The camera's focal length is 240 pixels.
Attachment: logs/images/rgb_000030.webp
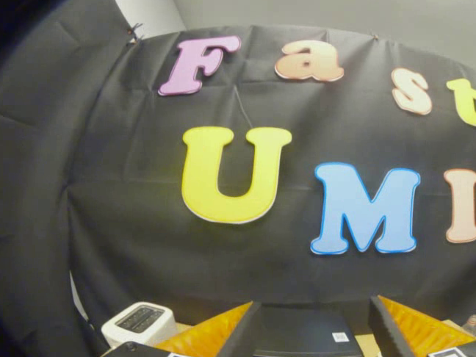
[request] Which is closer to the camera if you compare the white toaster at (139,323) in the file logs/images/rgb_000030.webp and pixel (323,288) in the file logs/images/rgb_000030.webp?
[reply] the white toaster at (139,323) in the file logs/images/rgb_000030.webp
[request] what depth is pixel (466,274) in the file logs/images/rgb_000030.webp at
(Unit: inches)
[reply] 18.9 inches
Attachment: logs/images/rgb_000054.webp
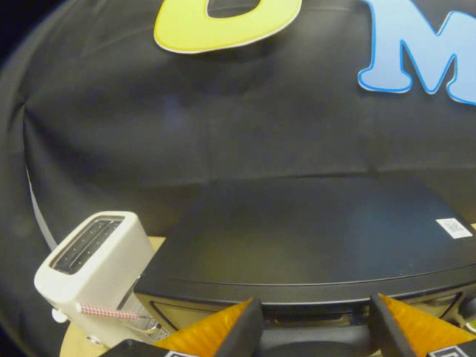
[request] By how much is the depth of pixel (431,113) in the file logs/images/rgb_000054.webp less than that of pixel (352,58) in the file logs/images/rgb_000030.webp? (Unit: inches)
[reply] 15.0 inches
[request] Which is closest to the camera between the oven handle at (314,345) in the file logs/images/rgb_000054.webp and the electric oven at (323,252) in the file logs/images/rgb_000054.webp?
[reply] the oven handle
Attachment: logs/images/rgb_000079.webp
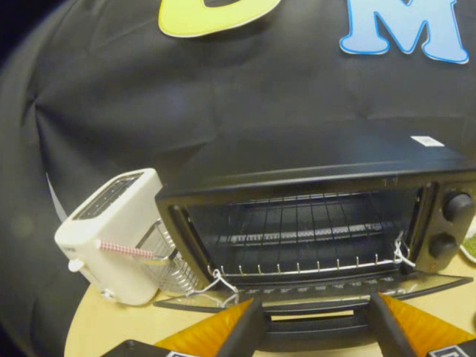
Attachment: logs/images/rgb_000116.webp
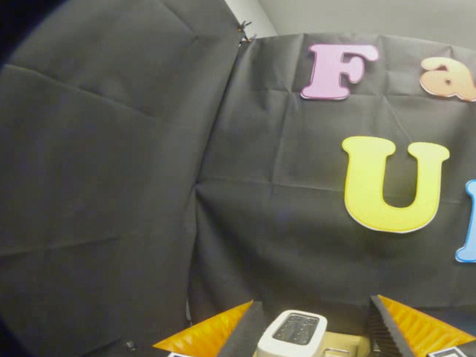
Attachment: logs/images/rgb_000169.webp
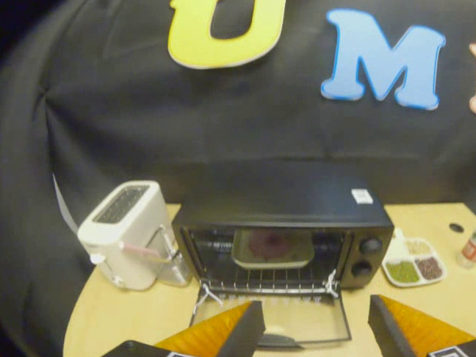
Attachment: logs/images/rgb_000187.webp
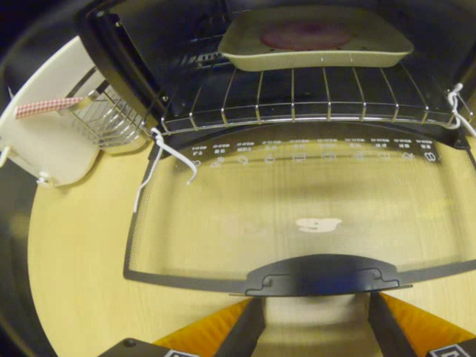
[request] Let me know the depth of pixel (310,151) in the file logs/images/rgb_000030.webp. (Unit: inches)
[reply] 26.9 inches
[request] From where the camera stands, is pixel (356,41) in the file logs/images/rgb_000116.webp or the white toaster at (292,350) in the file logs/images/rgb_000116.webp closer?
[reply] the white toaster at (292,350) in the file logs/images/rgb_000116.webp
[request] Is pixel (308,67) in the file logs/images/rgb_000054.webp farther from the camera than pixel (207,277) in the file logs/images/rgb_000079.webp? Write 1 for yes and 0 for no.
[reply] 1
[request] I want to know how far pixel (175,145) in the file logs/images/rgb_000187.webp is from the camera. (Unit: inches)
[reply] 7.8 inches
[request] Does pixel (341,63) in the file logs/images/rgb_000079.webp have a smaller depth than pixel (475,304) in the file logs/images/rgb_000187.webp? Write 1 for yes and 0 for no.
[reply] 0
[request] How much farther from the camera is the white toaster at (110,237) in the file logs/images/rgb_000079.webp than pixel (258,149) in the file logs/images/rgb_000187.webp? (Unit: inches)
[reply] 3.6 inches
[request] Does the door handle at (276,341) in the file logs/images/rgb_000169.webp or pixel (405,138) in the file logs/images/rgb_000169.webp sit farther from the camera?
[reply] pixel (405,138) in the file logs/images/rgb_000169.webp
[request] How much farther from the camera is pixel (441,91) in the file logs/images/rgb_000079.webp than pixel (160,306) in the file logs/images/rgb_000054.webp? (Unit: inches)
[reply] 7.6 inches
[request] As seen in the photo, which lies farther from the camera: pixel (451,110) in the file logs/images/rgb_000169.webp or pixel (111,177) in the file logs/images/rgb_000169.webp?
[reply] pixel (111,177) in the file logs/images/rgb_000169.webp
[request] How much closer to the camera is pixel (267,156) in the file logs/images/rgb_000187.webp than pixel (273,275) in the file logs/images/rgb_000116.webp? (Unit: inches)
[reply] 21.2 inches
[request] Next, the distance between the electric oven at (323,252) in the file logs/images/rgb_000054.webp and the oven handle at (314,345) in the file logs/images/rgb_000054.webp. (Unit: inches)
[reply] 3.5 inches
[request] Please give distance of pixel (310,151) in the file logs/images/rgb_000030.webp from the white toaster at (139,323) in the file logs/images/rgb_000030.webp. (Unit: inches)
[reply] 29.0 inches
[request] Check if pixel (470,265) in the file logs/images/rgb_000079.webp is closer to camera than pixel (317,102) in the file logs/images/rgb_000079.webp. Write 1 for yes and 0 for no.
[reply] 1
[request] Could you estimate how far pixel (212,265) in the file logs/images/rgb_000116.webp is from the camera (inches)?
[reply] 32.0 inches
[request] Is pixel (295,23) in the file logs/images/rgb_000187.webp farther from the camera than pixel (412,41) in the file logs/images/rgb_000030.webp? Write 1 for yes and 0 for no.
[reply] 0
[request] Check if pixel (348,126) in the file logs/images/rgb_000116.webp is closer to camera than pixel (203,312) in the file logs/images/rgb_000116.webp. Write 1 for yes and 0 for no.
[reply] 1
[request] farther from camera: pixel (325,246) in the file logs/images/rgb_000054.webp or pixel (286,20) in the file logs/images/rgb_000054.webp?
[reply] pixel (286,20) in the file logs/images/rgb_000054.webp
